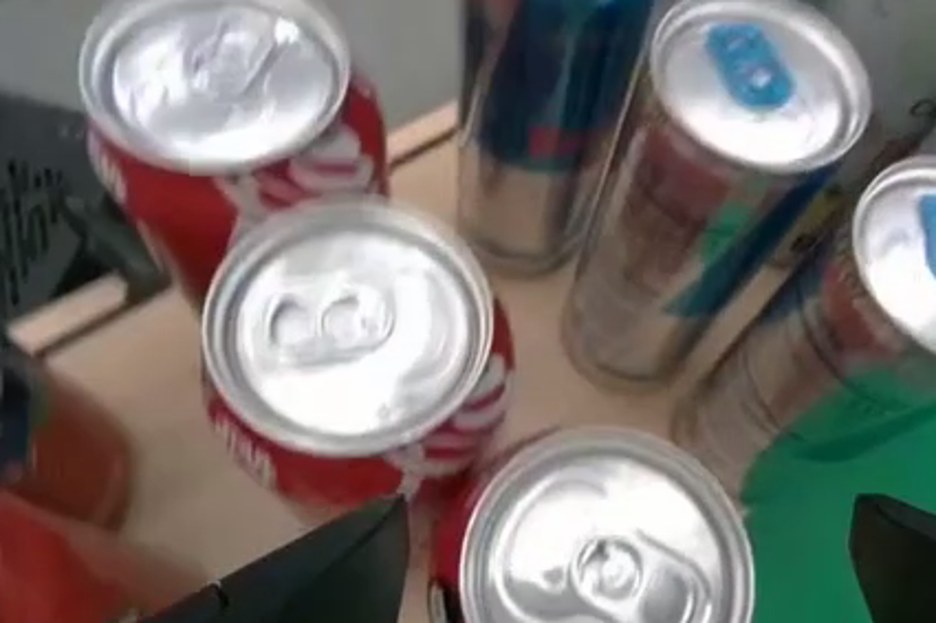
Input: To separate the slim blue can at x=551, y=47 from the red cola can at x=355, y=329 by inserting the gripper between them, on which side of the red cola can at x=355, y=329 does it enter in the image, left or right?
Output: right
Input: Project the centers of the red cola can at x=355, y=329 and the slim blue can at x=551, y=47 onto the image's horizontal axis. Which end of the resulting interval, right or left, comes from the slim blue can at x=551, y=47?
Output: right
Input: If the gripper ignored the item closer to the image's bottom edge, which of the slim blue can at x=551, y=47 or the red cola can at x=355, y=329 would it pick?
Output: the slim blue can
